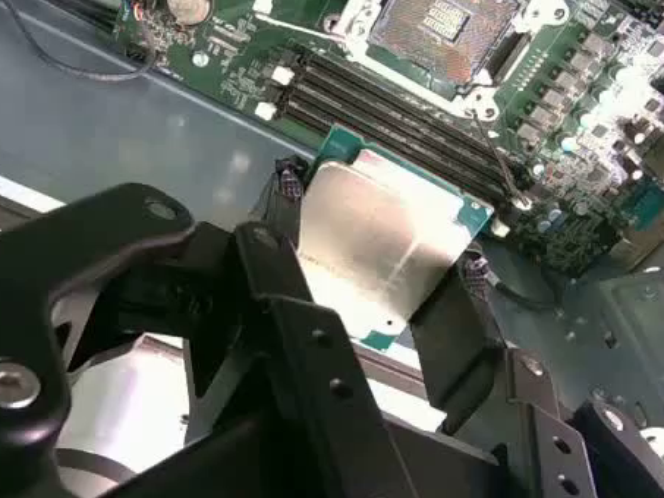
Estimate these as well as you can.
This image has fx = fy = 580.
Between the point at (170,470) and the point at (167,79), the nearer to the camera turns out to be the point at (170,470).
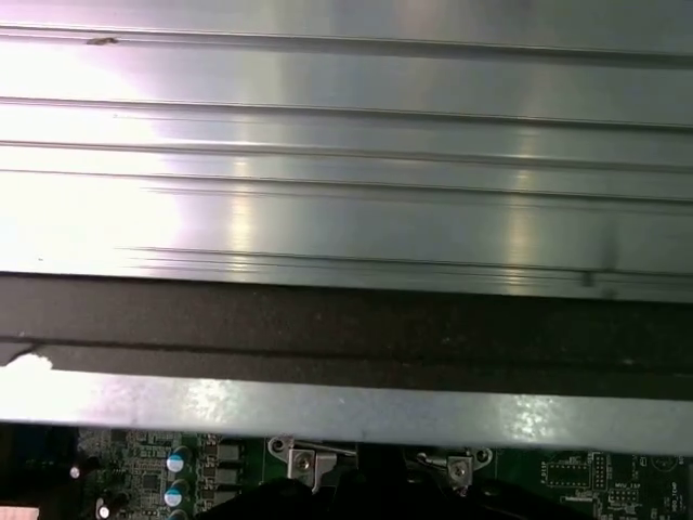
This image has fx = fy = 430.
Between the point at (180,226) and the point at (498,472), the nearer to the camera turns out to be the point at (498,472).
